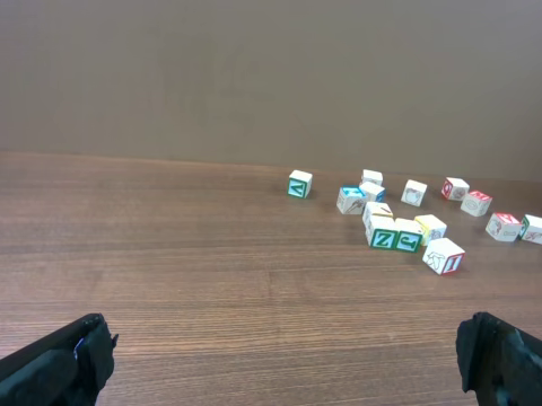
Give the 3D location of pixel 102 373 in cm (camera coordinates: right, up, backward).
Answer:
(-4.3, -4.3, -9.4)

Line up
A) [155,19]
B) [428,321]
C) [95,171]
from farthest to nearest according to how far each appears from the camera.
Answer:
[95,171]
[155,19]
[428,321]

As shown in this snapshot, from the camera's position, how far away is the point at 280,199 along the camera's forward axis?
1.750ft

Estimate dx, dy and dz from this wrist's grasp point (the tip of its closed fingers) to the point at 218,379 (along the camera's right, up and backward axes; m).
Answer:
(-0.043, -0.098, -0.179)

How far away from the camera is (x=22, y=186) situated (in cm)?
48.3

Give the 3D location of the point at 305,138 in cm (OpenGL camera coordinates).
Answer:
(5.9, 11.0, -61.8)

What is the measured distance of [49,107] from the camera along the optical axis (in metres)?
0.55

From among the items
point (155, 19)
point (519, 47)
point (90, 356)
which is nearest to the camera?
point (90, 356)

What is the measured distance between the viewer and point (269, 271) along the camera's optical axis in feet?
1.28

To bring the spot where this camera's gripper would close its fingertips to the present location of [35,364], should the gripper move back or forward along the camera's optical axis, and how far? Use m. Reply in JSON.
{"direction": "back", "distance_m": 0.024}

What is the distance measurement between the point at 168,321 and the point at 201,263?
83mm

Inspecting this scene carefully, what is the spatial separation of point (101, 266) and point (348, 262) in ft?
0.86

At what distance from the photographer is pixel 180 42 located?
522 millimetres

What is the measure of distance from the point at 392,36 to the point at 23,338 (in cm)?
58.5

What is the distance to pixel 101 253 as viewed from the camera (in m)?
0.39

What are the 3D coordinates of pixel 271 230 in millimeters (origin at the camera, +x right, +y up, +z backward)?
(1, -35, -459)

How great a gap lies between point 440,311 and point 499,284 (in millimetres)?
107

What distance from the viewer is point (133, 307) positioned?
32.7cm

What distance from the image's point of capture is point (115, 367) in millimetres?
275

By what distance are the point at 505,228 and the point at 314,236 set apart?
0.904 ft

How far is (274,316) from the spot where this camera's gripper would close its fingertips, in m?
0.25

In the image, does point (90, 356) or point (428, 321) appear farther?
point (428, 321)

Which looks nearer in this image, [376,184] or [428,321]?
[428,321]

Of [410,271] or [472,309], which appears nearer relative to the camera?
[472,309]

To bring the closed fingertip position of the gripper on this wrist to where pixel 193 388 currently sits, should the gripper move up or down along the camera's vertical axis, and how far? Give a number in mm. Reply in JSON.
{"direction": "down", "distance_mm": 100}

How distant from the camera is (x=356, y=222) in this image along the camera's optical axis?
0.50 metres

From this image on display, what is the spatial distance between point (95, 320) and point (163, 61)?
510 millimetres
